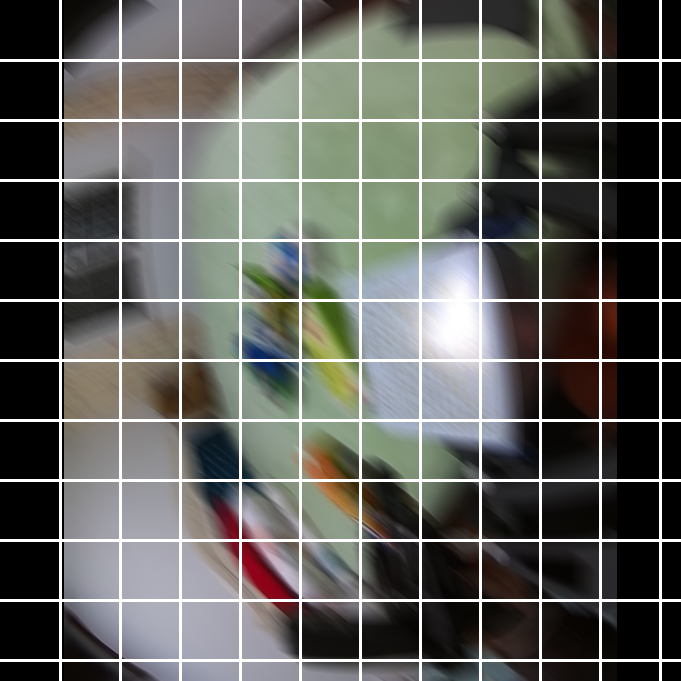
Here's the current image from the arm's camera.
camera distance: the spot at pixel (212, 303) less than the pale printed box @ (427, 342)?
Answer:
No.
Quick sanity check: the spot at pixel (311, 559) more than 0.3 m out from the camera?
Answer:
Yes.
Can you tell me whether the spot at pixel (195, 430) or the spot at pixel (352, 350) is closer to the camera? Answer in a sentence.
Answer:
In this photo, of the spot at pixel (195, 430) and the spot at pixel (352, 350), the one closer to the camera is the spot at pixel (352, 350).
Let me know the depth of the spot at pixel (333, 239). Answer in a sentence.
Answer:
The spot at pixel (333, 239) has a depth from the camera of 0.277 m.
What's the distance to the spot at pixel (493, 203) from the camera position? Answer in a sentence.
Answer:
The spot at pixel (493, 203) has a depth from the camera of 0.060 m.
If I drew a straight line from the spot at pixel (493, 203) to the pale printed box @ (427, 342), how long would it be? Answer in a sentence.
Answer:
The estimated distance from the pale printed box @ (427, 342) to the spot at pixel (493, 203) is 0.047 m.
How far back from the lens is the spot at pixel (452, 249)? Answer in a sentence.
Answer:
The range from the camera to the spot at pixel (452, 249) is 0.065 m.
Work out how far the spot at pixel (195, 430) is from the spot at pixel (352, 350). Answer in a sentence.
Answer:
The Euclidean distance from the spot at pixel (195, 430) to the spot at pixel (352, 350) measures 2.232 m.
